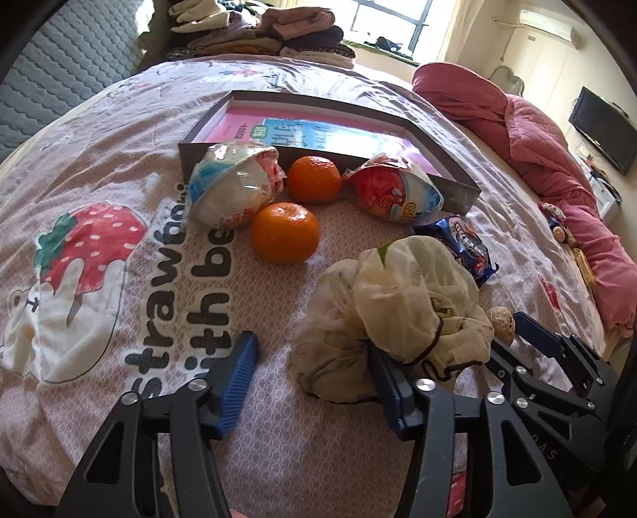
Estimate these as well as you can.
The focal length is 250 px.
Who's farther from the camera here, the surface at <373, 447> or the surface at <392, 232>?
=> the surface at <392, 232>
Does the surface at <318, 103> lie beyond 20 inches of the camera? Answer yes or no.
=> no
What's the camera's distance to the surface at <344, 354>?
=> 3.9 inches
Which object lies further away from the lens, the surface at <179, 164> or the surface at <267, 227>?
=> the surface at <179, 164>
